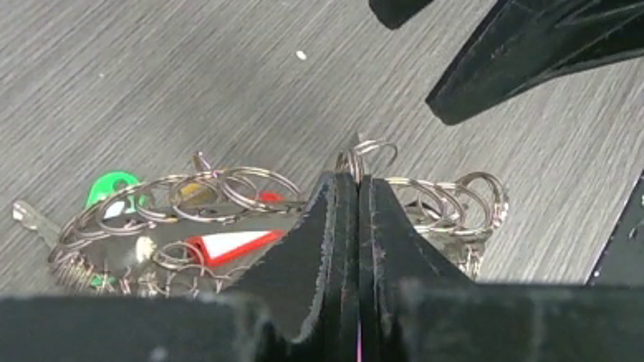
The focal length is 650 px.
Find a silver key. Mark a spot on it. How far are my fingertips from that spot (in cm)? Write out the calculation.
Where the fingertips would meet: at (356, 187), depth: about 14.9 cm
Silver key: at (25, 212), depth: about 26.6 cm
Forward = object depth - fingertip depth = 26.6 - 14.9 = 11.7 cm
Right of the fingertips: about -13.9 cm
Down from the fingertips: about 2.5 cm
Distance = sqrt(forward^2 + right^2 + down^2) = sqrt(11.7^2 + (-13.9)^2 + 2.5^2) = 18.3 cm
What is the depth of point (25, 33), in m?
0.293
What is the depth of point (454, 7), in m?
0.373
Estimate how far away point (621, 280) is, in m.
0.342
